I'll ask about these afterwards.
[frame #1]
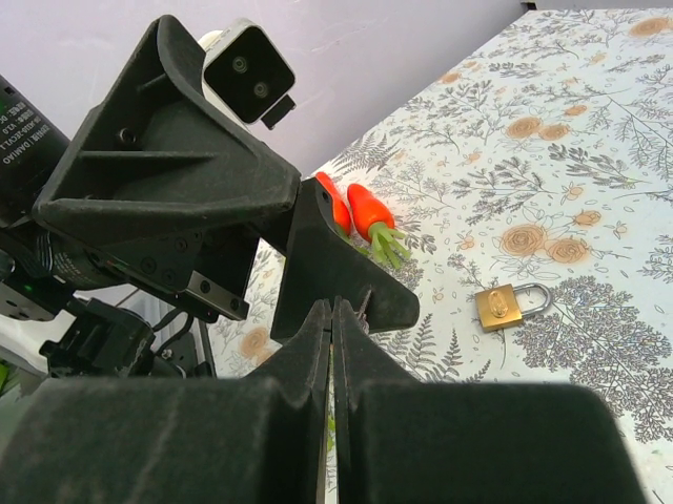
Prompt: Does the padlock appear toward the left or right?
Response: Right

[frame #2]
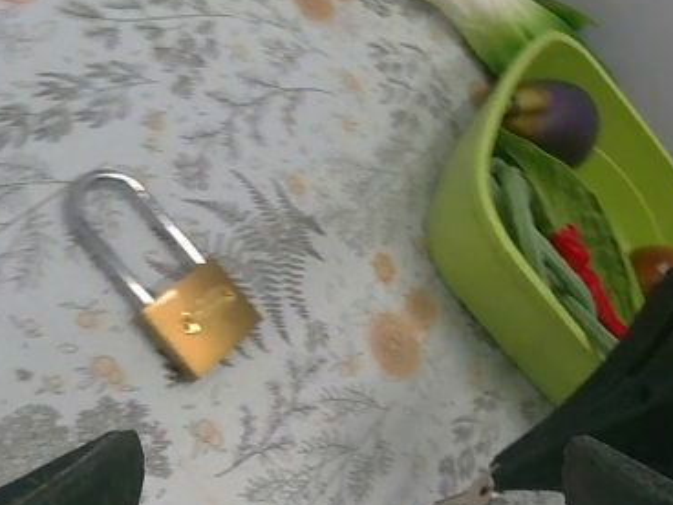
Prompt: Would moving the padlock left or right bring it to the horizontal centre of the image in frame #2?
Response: Right

